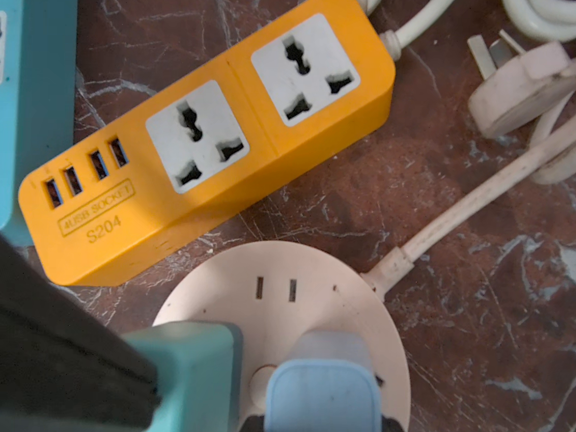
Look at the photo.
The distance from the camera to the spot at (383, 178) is 15.8 centimeters.
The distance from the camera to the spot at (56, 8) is 19.0 centimeters.
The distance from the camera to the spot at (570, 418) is 12.8 centimeters.
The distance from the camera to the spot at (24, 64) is 16.9 centimeters.
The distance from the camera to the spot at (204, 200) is 14.0 centimeters.
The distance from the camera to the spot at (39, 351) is 5.8 centimeters.
